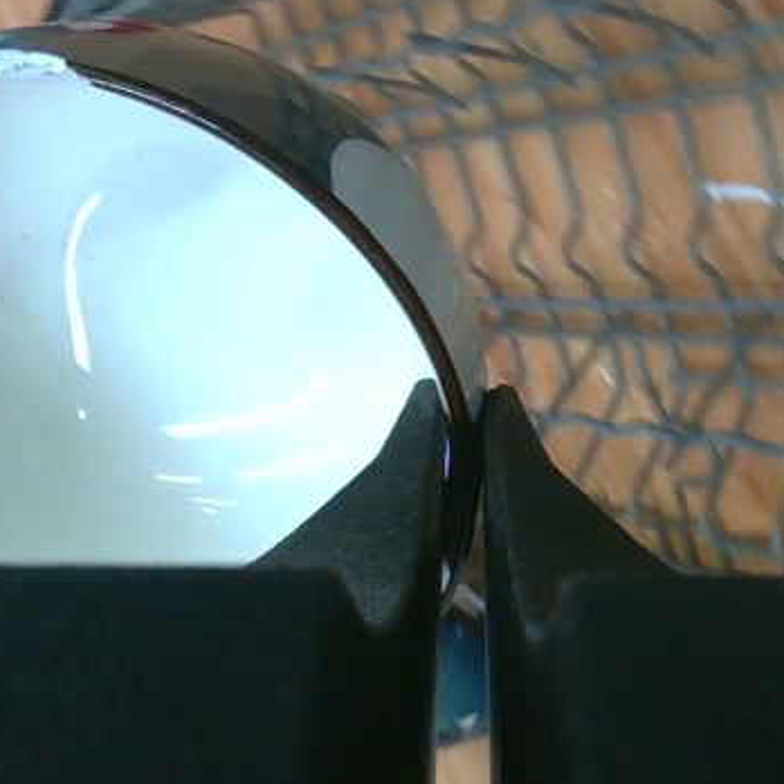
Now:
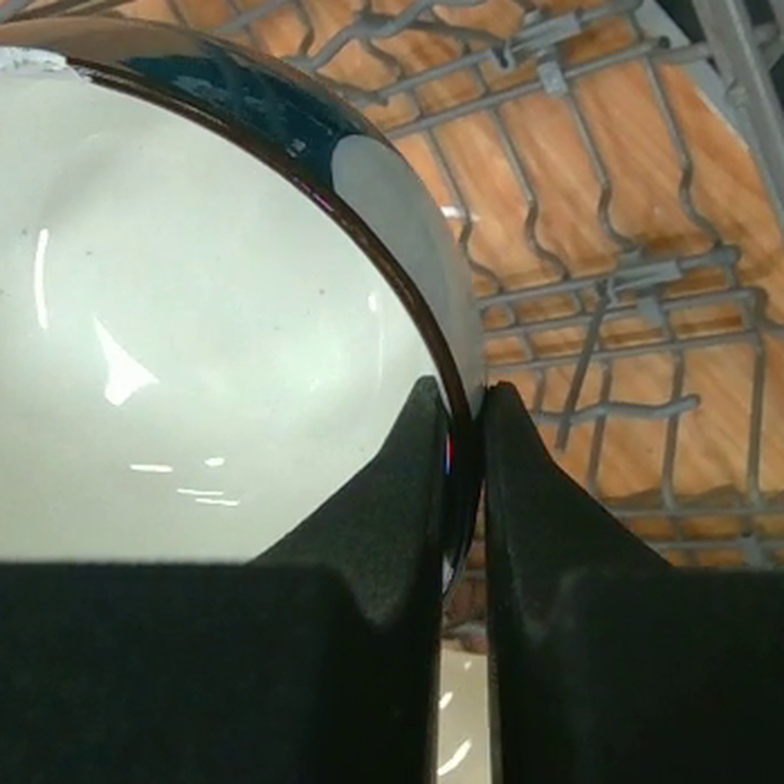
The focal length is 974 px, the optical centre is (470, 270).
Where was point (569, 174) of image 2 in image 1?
out of view
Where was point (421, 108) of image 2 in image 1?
[753, 68]
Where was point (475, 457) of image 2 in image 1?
on the gripper
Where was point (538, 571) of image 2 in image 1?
on the gripper
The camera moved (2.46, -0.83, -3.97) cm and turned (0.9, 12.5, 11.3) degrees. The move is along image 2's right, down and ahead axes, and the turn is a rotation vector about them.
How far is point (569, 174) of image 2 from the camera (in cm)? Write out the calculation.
Match in image 1: out of view, so can't triangulate
Depth by eye ≈ 32.6 cm
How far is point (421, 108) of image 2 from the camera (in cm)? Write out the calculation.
Match in image 1: (753, 68)
Lens distortion: small
Corrected for the turn = (753, 68) rotated by (-0.9, -12.5, -11.3) degrees = (492, 61)
Shift in x = 492 - 421 = 71 px
Pixels from centre = 492 - 470 = 22 px
Depth = (focal length * move right - pixels from centre * move ahead) / shift = (974 * 2.46 - 22 * (-3.97)) / 71 = (2396.04 - (-87.34)) / 71 = 2483.38 / 71 = 35.0 cm
